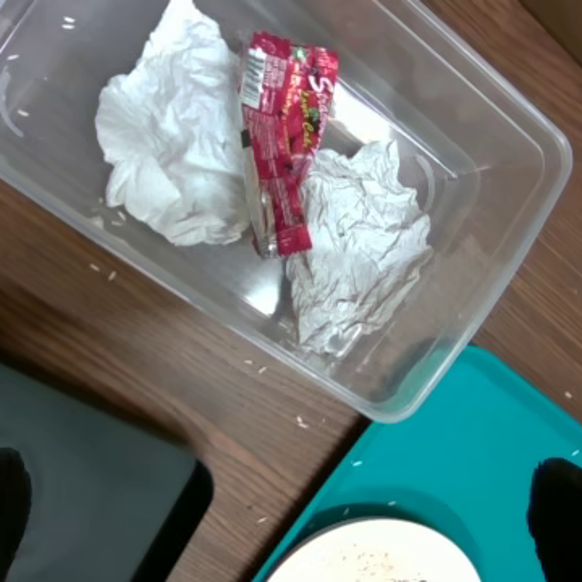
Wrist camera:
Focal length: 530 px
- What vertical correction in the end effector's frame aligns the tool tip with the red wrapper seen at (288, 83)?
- 46mm up.
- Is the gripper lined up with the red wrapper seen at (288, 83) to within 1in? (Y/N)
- N.
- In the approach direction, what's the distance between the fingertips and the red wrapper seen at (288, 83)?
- 278mm.
